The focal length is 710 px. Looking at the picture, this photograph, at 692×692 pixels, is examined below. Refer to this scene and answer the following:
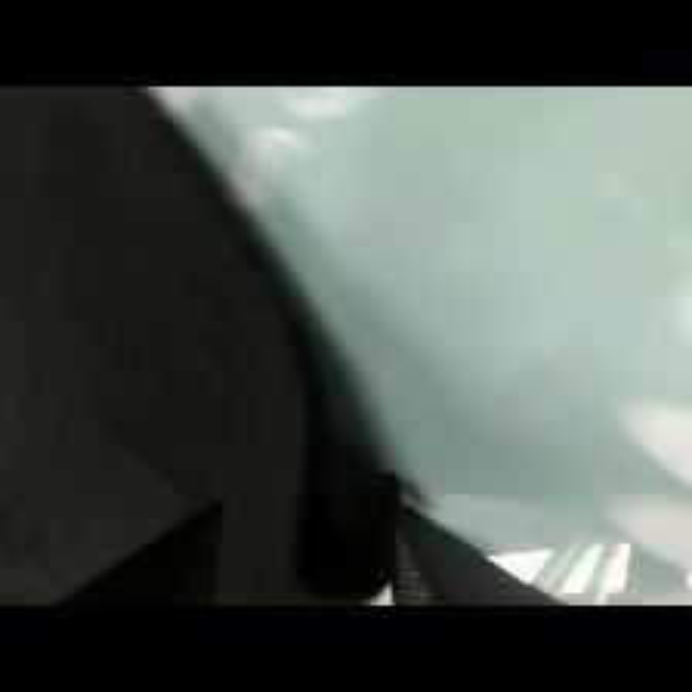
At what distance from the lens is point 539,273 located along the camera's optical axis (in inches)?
4.91

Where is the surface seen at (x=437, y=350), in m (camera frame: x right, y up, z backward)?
(0.029, 0.007, -0.148)

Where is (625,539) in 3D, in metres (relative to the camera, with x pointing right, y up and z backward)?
(0.065, -0.031, -0.142)

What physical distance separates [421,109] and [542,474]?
77 mm

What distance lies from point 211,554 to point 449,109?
114 mm

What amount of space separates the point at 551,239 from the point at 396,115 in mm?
35

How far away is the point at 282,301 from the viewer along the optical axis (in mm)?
169

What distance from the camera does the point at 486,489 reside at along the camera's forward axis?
6.28 inches

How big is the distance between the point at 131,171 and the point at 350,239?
0.066 meters

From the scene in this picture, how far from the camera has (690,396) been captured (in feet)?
0.391

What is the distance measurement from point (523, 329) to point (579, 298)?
1.3 cm

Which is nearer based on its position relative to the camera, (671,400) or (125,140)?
(671,400)

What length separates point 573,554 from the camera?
15.3cm

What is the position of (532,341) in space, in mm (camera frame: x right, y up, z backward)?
(43, 8, -132)

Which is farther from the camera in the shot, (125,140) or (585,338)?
(125,140)

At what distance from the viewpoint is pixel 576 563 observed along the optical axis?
154 millimetres

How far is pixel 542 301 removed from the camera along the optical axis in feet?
0.416

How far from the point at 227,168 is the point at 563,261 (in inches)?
3.06

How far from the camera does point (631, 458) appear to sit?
13.2cm

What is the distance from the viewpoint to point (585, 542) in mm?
149

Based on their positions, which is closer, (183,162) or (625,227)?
(625,227)
